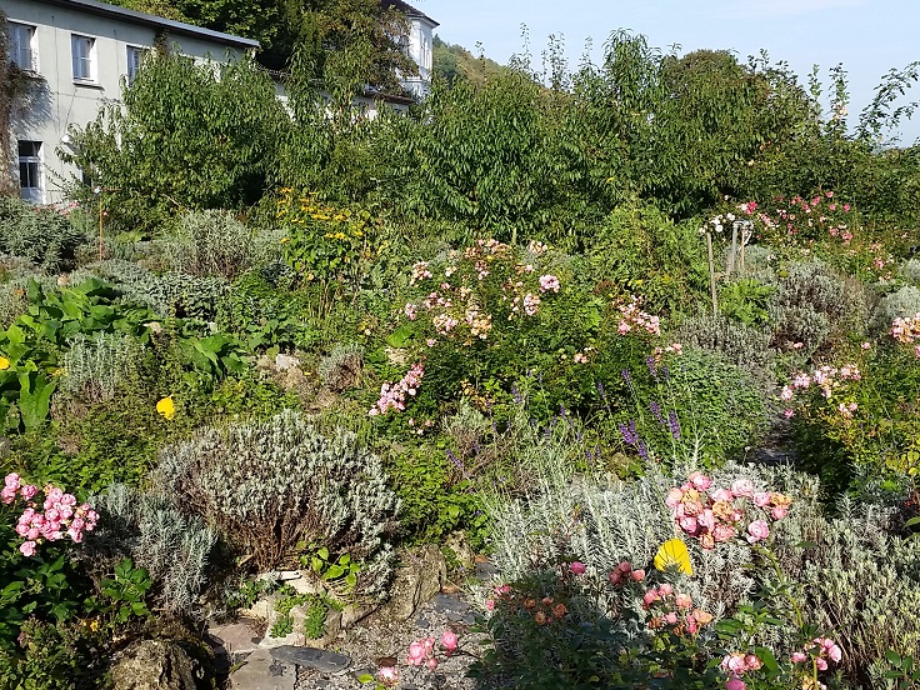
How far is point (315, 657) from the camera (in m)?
3.71
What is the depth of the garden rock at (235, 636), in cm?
383.6
